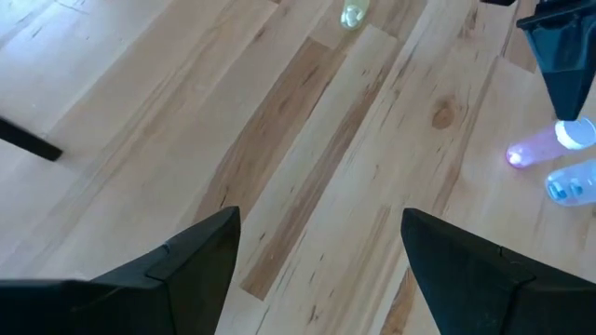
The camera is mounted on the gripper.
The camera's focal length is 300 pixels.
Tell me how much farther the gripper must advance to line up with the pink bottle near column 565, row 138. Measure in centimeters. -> 12.1 centimeters
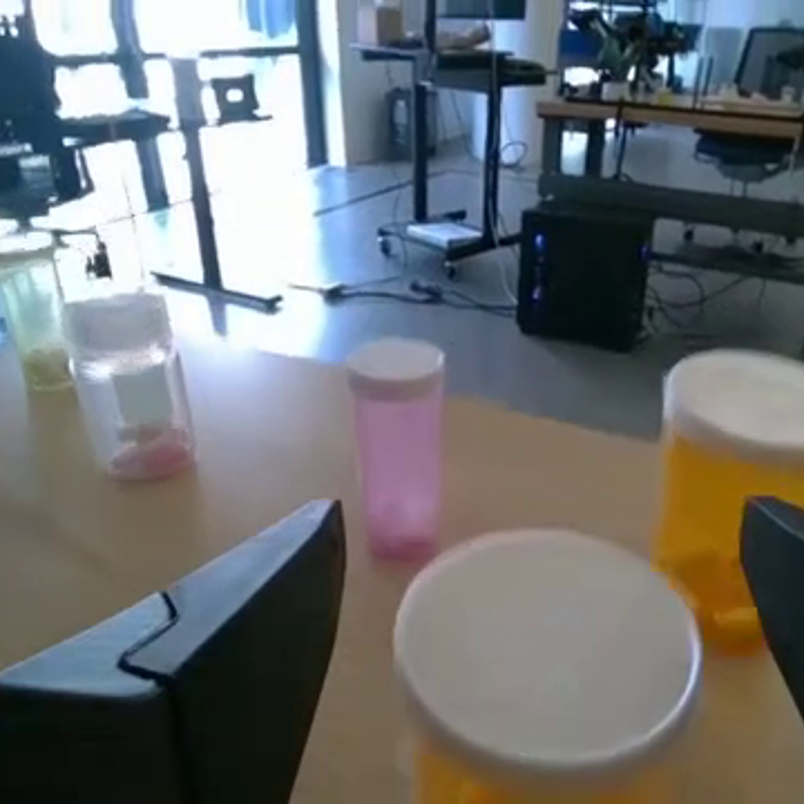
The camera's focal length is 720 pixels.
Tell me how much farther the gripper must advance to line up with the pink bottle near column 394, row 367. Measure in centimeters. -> 8.6 centimeters
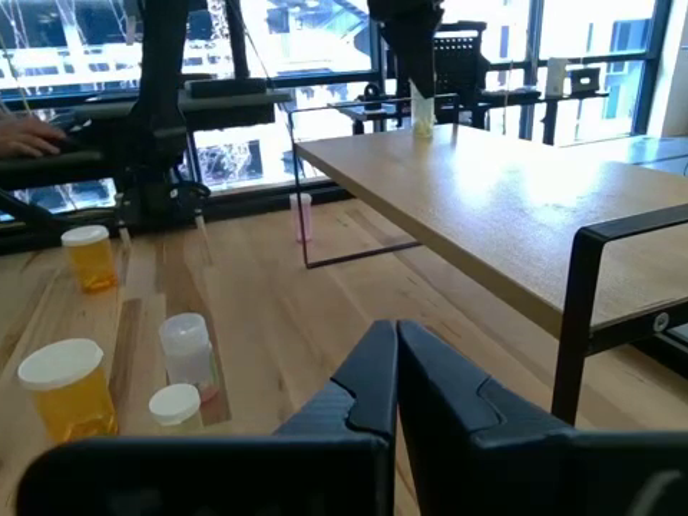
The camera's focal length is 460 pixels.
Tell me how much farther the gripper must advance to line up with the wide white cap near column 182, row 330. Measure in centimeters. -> 19.0 centimeters
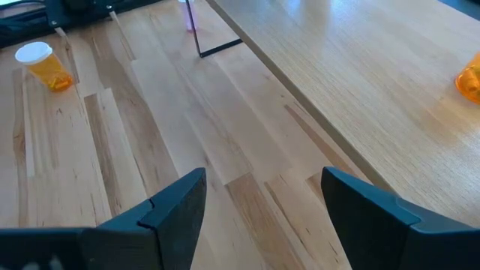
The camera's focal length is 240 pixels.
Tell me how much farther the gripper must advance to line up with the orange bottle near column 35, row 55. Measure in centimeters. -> 27.5 centimeters
